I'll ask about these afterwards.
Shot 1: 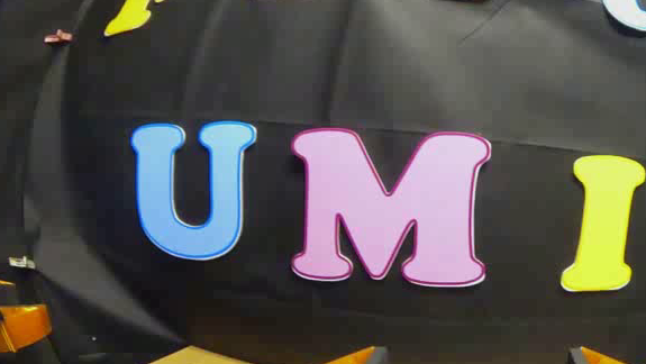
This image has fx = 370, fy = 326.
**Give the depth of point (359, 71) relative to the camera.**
Point (359, 71) sits about 67.4 cm away.

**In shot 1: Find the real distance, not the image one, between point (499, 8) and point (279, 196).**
Around 64.0 cm, point to point.

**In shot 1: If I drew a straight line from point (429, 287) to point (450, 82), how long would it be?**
approx 45.5 cm

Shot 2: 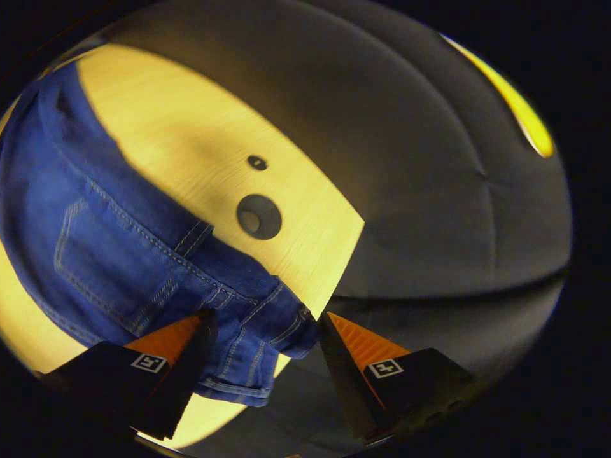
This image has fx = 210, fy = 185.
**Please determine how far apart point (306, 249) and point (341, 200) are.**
It's about 10.6 cm.

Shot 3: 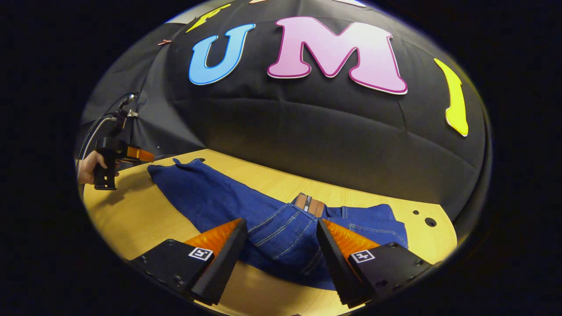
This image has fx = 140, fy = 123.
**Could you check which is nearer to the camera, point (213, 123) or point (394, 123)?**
Point (394, 123) is nearer the lens.

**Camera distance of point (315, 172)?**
Roughly 42.0 cm from the viewpoint.

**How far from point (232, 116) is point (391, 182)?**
Estimated: 56.1 cm.

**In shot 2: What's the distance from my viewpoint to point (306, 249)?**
Maybe 25.5 cm.

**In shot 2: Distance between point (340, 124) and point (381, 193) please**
About 11.2 cm apart.

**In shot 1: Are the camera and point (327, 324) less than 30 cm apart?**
no

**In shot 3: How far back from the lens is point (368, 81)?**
The depth is 22.4 cm.

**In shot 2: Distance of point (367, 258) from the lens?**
Estimated at 37.3 cm.

